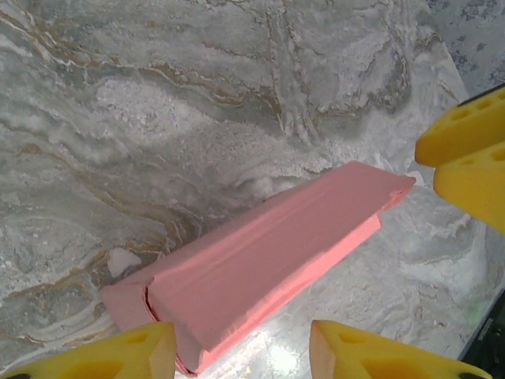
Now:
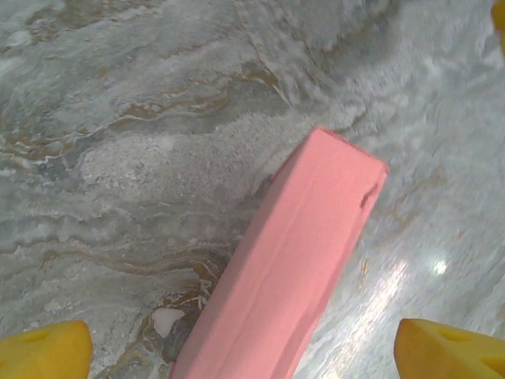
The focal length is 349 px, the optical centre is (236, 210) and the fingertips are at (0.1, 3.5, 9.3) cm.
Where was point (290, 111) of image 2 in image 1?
[282, 138]
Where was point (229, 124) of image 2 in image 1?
[236, 123]
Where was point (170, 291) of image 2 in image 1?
[136, 236]
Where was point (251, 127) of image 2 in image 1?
[251, 134]
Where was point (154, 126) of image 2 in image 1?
[177, 91]
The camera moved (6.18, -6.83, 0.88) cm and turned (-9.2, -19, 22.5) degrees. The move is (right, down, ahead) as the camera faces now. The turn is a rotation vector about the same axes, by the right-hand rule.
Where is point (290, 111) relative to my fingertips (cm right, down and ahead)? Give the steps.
Same point in image 1: (282, 138)
Lens distortion: small
Without the rotation = (282, 138) rotated by (9.2, 19, -22.5) degrees = (363, 29)
Shift in y = 29 − 111 = -82 px
Pixels from centre = 29 − 210 = -181 px
Depth = (focal length × move down − pixels from centre × move ahead) / shift = (349 × (-6.83) − (-181) × 0.88) / (-82) = (-2383.67 − (-159.28)) / (-82) = -2224.39 / (-82) = 27.1 cm
Right of the camera = (x − centre x) × depth / focal length = (290 − 236) × 27.1 / 349 = 4.2 cm
Down from the camera = (y − centre y) × depth / focal length = (111 − 210) × 27.1 / 349 = -7.7 cm
From the fingertips = (right, down, depth) − fingertips = (4.2, -7.7, 27.1) − (0.1, 3.5, 9.3) = (4.1, -11.2, 17.8) cm
Between the fingers? no
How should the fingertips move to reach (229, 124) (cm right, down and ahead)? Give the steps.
Same point in image 1: (236, 123)
Lens distortion: small
Without the rotation = (236, 123) rotated by (9.2, 19, -22.5) degrees = (307, 40)
Shift in y = 40 − 124 = -84 px
Pixels from centre = 40 − 210 = -170 px
Depth = (focal length × move down − pixels from centre × move ahead) / shift = (349 × (-6.83) − (-170) × 0.88) / (-84) = (-2383.67 − (-149.6)) / (-84) = -2234.07 / (-84) = 26.6 cm
Right of the camera = (x − centre x) × depth / focal length = (229 − 236) × 26.6 / 349 = -0.5 cm
Down from the camera = (y − centre y) × depth / focal length = (124 − 210) × 26.6 / 349 = -6.6 cm
From the fingertips = (right, down, depth) − fingertips = (-0.5, -6.6, 26.6) − (0.1, 3.5, 9.3) = (-0.6, -10.1, 17.3) cm
Between the fingers? no
